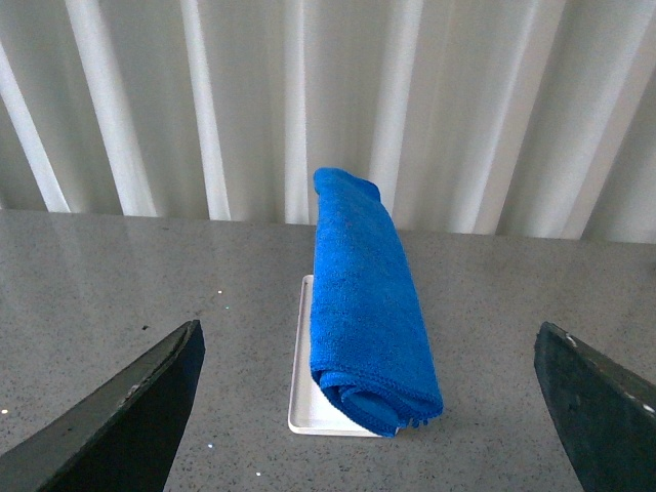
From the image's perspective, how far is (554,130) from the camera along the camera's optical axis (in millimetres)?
658

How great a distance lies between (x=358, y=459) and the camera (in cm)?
36.0

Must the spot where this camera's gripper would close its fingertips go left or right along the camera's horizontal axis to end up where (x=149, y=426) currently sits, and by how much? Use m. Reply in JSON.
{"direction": "left", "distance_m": 0.042}

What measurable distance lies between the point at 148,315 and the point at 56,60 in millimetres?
437

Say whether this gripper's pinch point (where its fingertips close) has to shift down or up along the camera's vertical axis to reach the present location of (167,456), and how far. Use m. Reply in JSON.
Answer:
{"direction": "down", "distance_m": 0.021}

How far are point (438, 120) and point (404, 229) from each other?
0.670 ft

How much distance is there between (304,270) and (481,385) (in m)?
0.290

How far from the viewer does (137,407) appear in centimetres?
7.1

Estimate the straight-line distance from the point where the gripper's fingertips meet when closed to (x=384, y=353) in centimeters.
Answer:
21.3

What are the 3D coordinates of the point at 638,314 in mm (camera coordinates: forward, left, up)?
(559, -428, -86)

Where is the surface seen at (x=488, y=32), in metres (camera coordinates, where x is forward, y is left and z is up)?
(0.577, -0.228, 0.313)

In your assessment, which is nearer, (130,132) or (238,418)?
(238,418)

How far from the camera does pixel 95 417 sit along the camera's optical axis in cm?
6.6

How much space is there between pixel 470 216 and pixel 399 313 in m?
0.444

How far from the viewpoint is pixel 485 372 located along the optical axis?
0.456m

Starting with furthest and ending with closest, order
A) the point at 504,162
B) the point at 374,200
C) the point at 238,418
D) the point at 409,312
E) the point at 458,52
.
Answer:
the point at 504,162, the point at 458,52, the point at 374,200, the point at 238,418, the point at 409,312

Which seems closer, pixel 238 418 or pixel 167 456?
pixel 167 456

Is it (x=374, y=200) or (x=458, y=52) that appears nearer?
(x=374, y=200)

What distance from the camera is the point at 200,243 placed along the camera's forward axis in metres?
0.672

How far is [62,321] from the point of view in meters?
0.500

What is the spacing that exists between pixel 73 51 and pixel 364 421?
2.217 feet

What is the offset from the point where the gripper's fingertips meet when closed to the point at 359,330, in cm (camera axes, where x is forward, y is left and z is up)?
(20.6, -1.5, -3.8)

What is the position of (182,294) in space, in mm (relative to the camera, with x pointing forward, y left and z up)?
(552, 196, -58)

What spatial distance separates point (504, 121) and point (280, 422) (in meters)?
0.533

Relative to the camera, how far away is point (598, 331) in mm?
525

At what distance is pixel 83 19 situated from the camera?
0.554m

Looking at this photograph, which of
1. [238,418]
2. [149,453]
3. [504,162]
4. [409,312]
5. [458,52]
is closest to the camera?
[149,453]
